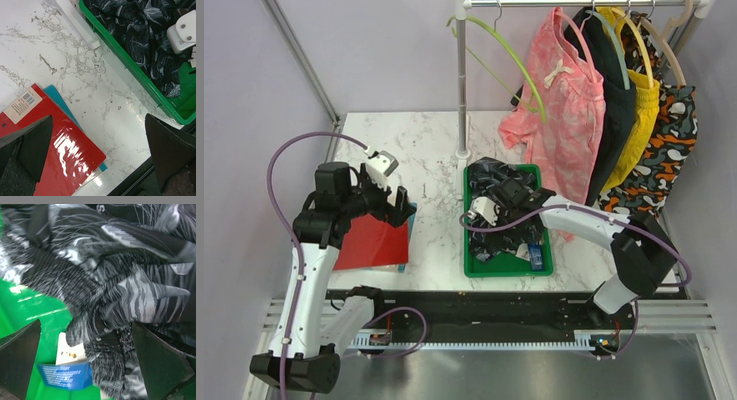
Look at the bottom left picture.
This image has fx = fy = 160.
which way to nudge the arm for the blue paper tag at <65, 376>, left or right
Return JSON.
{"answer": "left"}
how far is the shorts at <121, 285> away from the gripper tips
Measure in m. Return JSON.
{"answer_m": 0.053}
